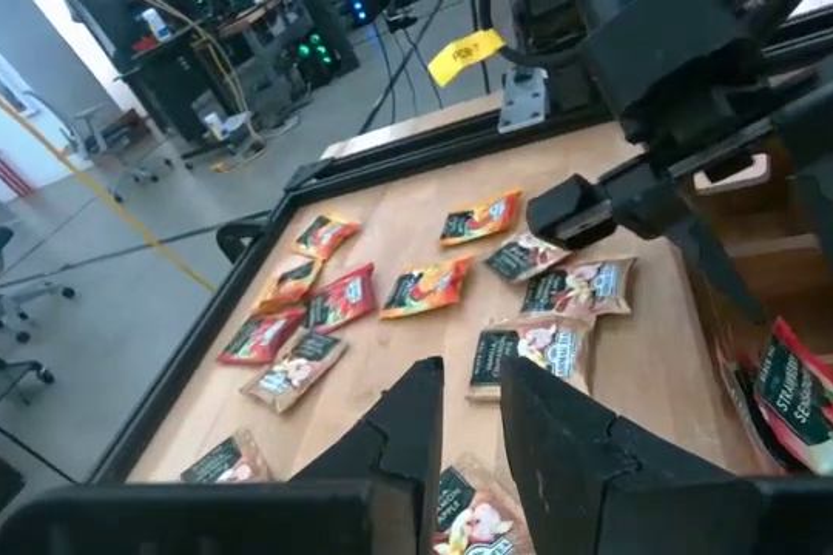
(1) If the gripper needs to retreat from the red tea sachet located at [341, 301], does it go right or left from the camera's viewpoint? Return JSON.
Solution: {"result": "right"}
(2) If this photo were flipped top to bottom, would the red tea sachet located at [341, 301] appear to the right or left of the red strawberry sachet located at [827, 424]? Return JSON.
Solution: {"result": "left"}
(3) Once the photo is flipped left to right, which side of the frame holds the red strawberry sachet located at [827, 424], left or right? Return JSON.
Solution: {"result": "left"}
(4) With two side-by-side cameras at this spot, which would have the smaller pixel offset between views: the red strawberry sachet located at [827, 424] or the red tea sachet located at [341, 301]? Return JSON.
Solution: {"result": "the red tea sachet"}
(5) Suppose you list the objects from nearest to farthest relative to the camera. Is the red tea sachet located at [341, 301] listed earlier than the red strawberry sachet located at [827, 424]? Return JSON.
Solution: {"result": "no"}
